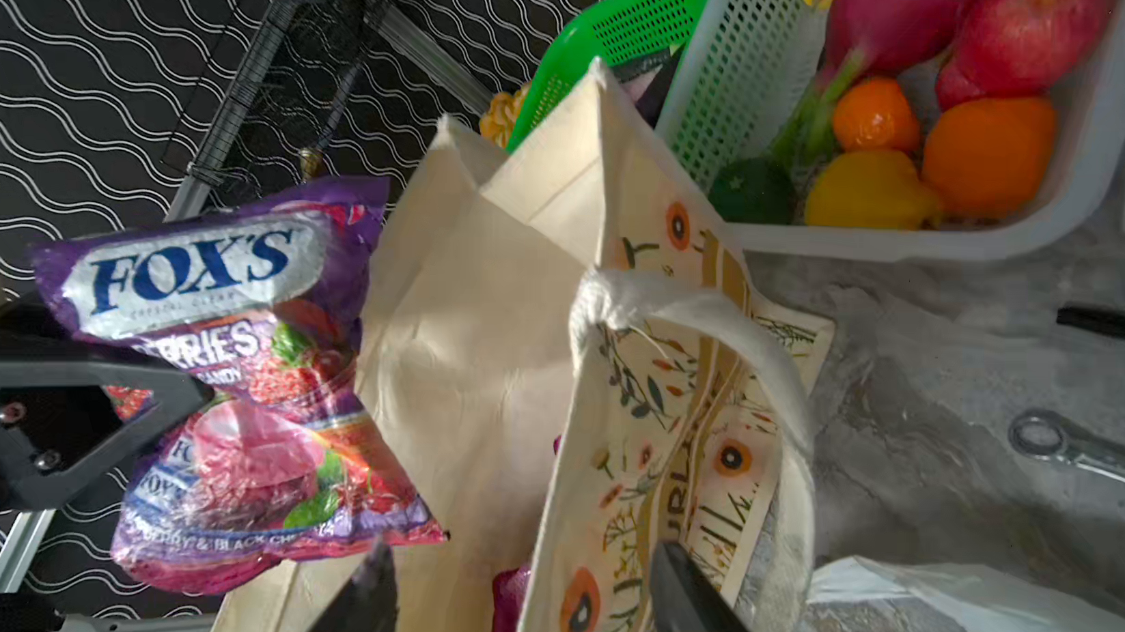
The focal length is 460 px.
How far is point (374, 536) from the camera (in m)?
0.173
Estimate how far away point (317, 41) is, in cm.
71.5
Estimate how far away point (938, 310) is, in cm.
30.3
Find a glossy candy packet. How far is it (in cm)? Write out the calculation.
Position in the image: (235, 294)
Endpoints: (208, 215), (287, 558)
Size in pixels = sqrt((287 - 208)^2 + (558 - 215)^2) = 352 px
Physical size ≈ 12.5 cm
Distance = focal length * physical size / size in pixels = 460 * 12.5 / 352 = 16.3 cm
